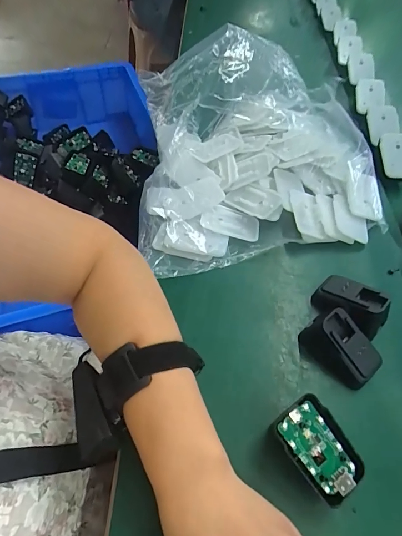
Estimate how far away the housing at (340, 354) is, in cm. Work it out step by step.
Edges: (312, 321), (370, 379)
Real size ≈ 7.2 cm
Apparent size = √((370 - 312)² + (379 - 321)²) = 82 px
Focal length ≈ 340 px
Distance = focal length · real size / apparent size = 340 · 7.2 / 82 = 29.9 cm
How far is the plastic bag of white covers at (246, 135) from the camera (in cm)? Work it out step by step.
Edges: (224, 24), (224, 268)
Real size ≈ 29.9 cm
Apparent size = 268 - 24 = 244 px
Distance = focal length · real size / apparent size = 340 · 29.9 / 244 = 41.7 cm
